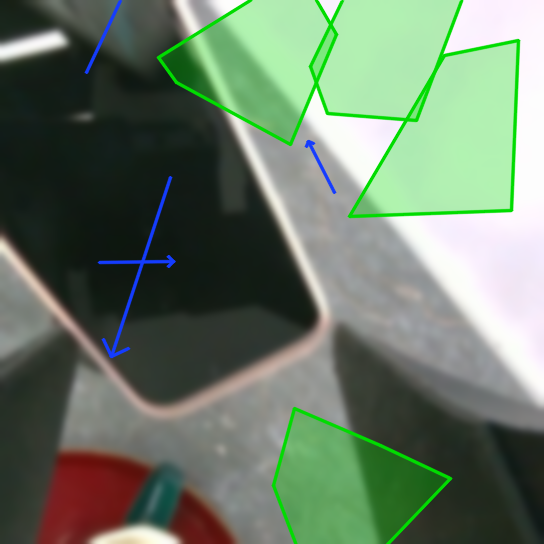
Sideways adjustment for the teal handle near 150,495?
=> 3.3 cm to the left to line up with the teal handle near 150,495.
